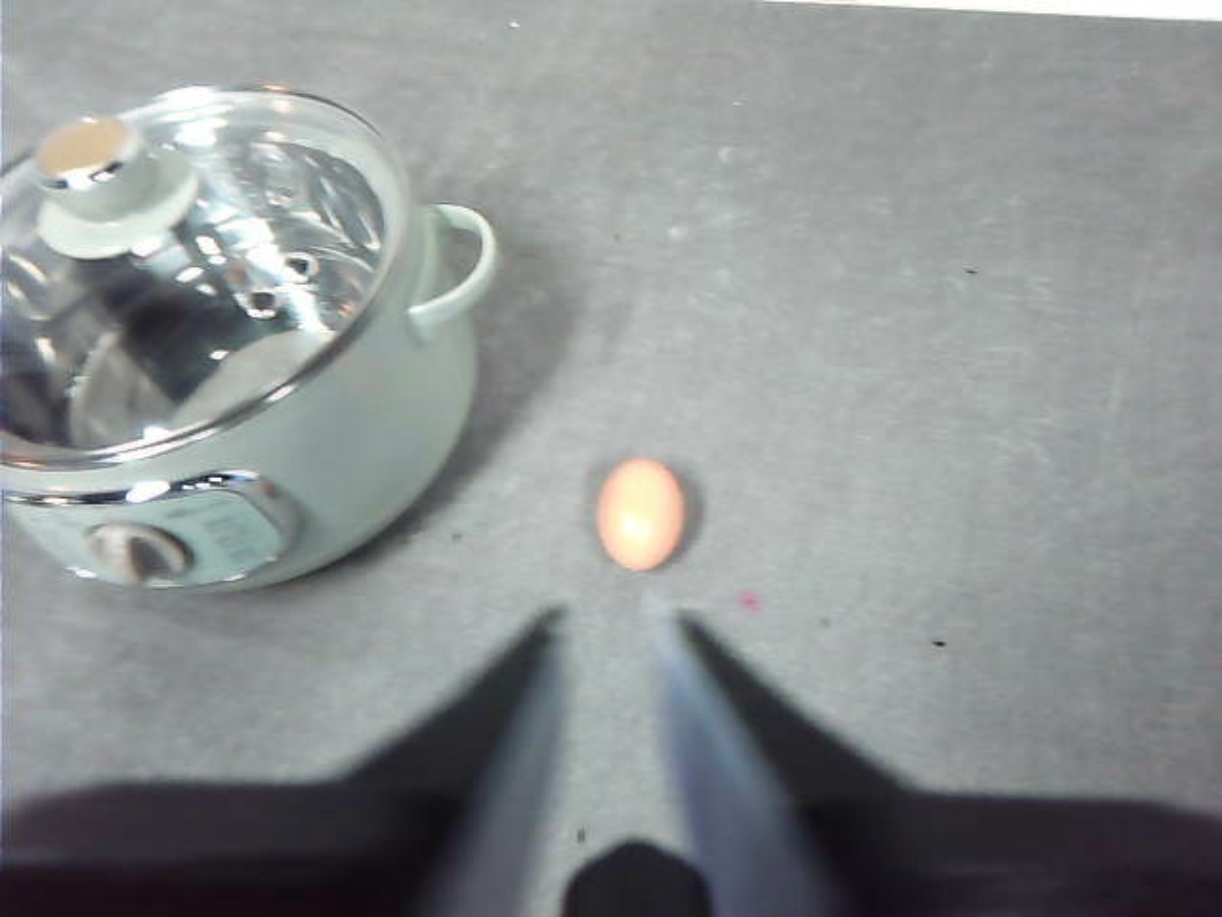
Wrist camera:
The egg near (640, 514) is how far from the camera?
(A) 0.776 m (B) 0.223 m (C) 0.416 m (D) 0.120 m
(C)
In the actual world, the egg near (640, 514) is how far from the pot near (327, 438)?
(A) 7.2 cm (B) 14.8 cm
(B)
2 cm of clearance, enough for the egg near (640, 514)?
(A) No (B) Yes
(A)
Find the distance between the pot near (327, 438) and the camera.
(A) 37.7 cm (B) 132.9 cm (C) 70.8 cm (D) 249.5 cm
(A)
